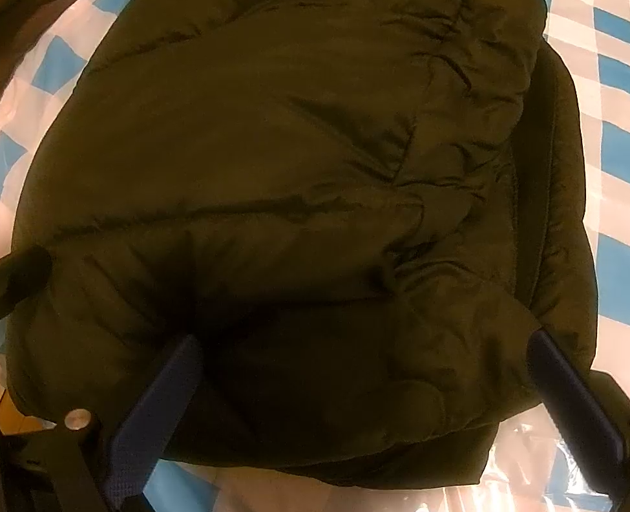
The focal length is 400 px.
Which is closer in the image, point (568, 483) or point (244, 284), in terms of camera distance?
point (244, 284)

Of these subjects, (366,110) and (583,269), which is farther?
(583,269)

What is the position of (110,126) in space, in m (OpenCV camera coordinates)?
(-0.079, -0.046, 0.131)

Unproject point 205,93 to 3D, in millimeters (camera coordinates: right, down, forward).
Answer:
(-38, -53, 122)

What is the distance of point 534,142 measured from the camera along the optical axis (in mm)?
180

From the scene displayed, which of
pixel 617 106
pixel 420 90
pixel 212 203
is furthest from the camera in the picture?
pixel 617 106

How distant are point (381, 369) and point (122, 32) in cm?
21.1

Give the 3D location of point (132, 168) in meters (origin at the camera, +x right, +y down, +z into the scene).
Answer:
(-0.058, -0.026, 0.115)

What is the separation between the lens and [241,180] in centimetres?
10.7

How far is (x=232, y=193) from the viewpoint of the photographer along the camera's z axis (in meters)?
0.105

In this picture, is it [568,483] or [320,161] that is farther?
[568,483]

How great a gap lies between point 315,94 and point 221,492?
205 millimetres

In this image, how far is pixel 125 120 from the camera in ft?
0.421

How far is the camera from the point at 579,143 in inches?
7.31

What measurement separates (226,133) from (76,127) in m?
0.082

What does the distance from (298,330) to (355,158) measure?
0.056 metres

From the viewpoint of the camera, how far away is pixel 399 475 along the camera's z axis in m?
0.161

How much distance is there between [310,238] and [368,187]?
2.6 centimetres

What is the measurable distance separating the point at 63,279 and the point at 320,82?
11.0 centimetres

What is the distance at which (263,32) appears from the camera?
0.445 feet

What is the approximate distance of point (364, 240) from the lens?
11.2 centimetres

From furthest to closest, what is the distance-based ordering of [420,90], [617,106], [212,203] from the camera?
[617,106], [420,90], [212,203]

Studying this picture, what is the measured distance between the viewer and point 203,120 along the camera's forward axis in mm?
116
